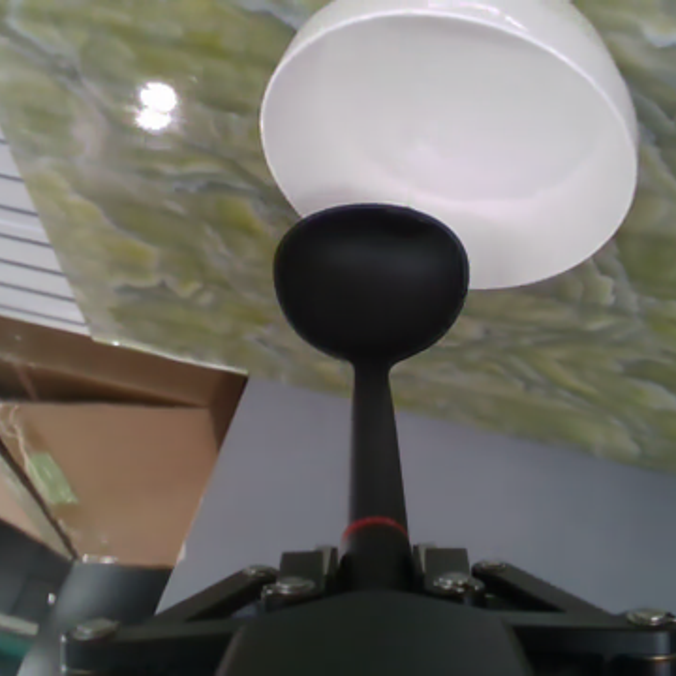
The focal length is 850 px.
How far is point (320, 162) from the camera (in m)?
0.458
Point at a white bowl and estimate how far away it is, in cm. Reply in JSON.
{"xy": [445, 111], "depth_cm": 46.9}
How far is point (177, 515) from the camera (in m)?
1.462
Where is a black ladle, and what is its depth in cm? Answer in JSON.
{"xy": [370, 269], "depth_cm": 31.1}
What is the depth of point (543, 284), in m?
0.598
